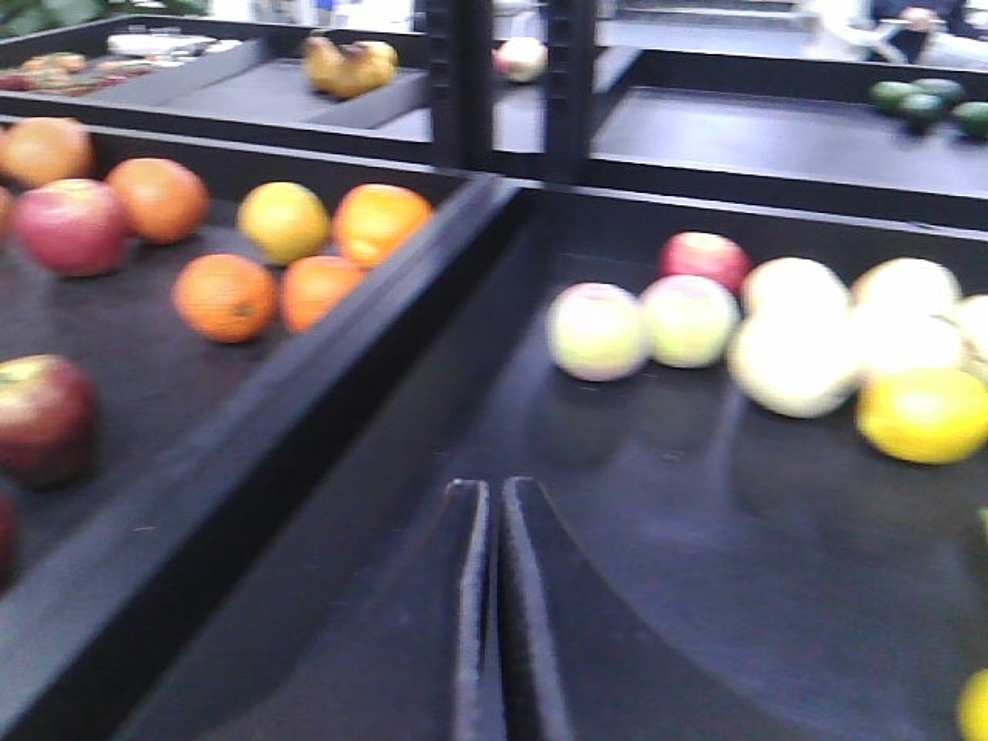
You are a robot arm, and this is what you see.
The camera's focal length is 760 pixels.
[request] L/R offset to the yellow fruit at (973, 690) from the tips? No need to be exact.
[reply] Right by 0.22 m
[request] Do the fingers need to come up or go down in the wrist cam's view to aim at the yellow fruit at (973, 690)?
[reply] Down
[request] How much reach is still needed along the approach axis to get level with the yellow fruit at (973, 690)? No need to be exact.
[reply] 0.16 m
